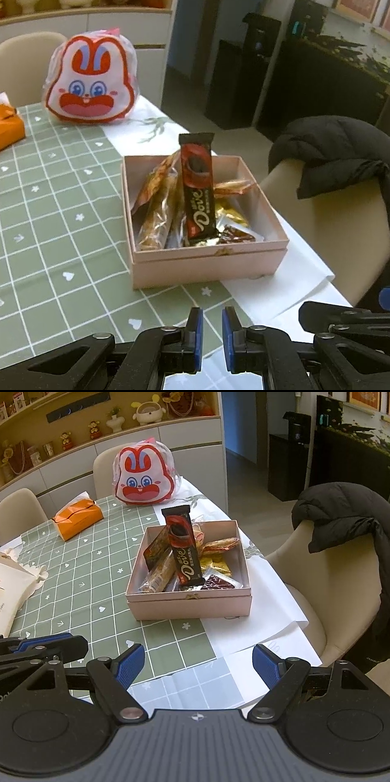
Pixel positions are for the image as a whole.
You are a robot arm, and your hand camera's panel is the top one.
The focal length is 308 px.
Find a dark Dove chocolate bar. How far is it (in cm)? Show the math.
Pixel: (198, 190)
Opposite edges: (183, 190), (212, 188)
Span in the image = sqrt((212 - 183)**2 + (190 - 188)**2) = 29 px
Actual span ~ 3.9 cm
Distance = focal length * actual span / span in the image = 308 * 3.9 / 29 = 41.4 cm
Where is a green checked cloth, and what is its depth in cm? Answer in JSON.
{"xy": [4, 223], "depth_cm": 38.8}
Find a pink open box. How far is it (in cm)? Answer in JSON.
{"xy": [209, 258], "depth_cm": 35.9}
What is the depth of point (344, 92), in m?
1.764
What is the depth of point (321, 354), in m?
0.085
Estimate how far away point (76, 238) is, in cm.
40.2
